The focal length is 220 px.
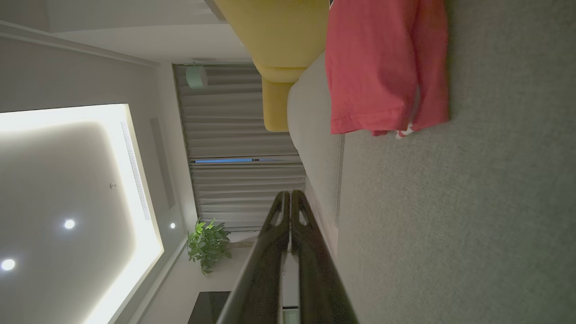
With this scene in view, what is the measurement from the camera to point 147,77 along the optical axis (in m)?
3.053

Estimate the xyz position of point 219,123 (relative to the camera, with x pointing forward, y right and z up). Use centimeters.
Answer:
(362.6, -113.7, 91.7)

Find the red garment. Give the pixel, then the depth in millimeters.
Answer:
(382, 67), 159 millimeters

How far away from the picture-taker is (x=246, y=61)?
130.41 inches

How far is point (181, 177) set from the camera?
12.565ft

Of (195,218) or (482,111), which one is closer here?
(482,111)

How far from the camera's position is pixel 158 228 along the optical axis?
335.2 centimetres

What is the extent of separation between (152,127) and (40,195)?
5.614 feet

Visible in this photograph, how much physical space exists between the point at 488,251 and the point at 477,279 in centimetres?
2.0

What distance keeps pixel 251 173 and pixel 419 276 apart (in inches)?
152.10

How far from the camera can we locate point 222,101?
3.510 meters

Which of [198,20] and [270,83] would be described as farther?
[270,83]

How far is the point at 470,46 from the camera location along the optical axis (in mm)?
129

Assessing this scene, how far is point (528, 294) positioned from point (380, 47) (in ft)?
0.559

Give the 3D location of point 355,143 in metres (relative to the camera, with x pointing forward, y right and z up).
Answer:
(0.323, 0.098, 0.053)

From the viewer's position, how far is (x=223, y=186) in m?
4.014

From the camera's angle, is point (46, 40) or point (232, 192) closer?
point (46, 40)

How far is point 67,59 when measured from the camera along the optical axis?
1.863m
